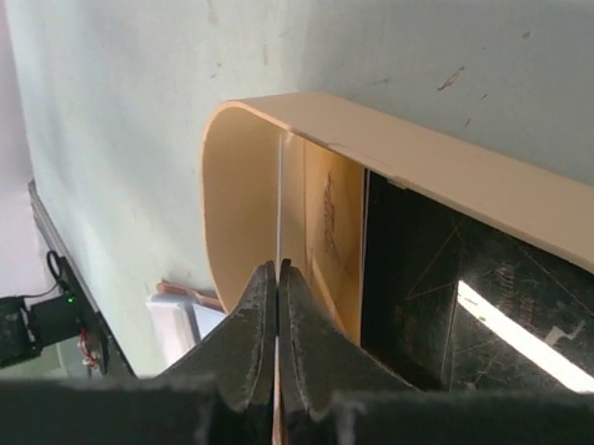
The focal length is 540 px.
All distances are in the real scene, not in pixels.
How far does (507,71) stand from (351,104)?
57 mm

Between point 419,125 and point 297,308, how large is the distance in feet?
0.305

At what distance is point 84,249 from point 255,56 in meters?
0.519

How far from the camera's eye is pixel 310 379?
75 mm

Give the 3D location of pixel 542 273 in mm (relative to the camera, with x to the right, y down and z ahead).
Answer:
(59, 12, 131)

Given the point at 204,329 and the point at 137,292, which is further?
the point at 137,292

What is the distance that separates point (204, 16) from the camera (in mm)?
277

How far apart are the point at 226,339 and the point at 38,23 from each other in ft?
2.038

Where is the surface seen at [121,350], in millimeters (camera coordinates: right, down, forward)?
(-214, 157, 652)

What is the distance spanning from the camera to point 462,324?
15.7cm

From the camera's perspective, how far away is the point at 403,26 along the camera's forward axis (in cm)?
17.2

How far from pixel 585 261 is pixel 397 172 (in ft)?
0.157

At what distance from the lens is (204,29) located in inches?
11.03

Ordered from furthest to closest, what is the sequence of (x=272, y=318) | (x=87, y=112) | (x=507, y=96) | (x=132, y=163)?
(x=87, y=112) → (x=132, y=163) → (x=507, y=96) → (x=272, y=318)

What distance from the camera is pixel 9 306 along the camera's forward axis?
0.692 m

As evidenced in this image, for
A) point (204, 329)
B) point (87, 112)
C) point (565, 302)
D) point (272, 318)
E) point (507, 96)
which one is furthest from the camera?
point (87, 112)

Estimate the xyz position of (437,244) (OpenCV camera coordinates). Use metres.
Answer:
(0.041, 0.007, 0.159)

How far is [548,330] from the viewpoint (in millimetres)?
133

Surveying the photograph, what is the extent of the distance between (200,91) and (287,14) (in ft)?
0.318

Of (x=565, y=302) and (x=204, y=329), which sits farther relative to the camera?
(x=204, y=329)

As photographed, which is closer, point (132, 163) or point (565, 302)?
point (565, 302)

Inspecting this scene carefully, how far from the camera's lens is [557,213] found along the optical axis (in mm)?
114

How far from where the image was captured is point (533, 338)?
137mm
